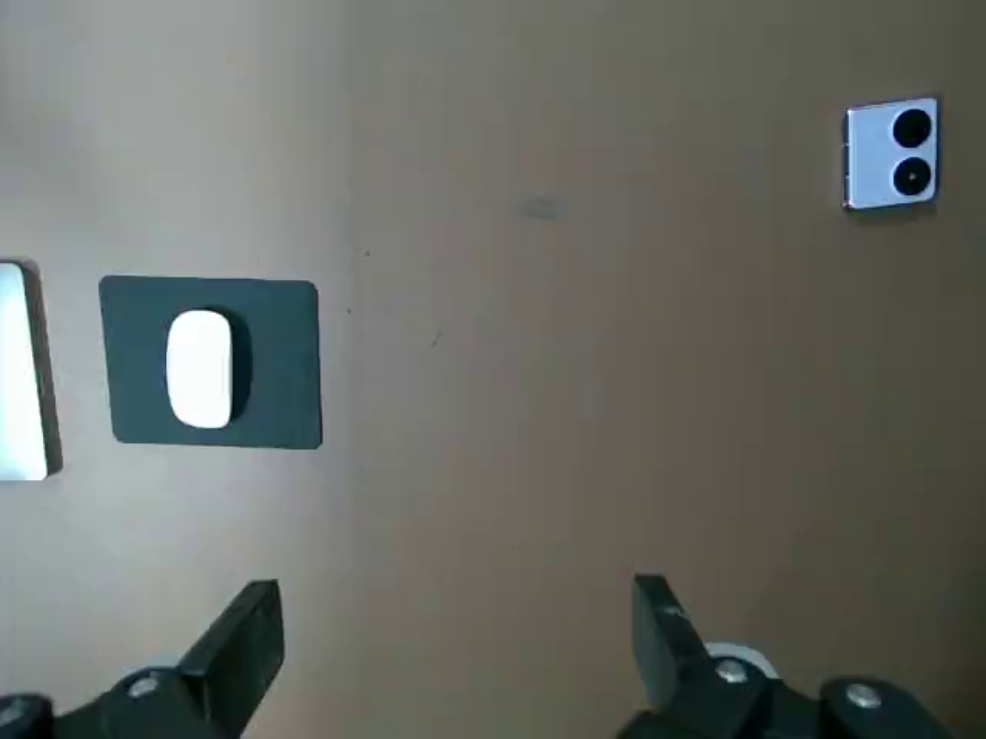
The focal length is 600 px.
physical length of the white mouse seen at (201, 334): 11.1 cm.
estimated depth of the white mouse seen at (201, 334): 55.1 cm.
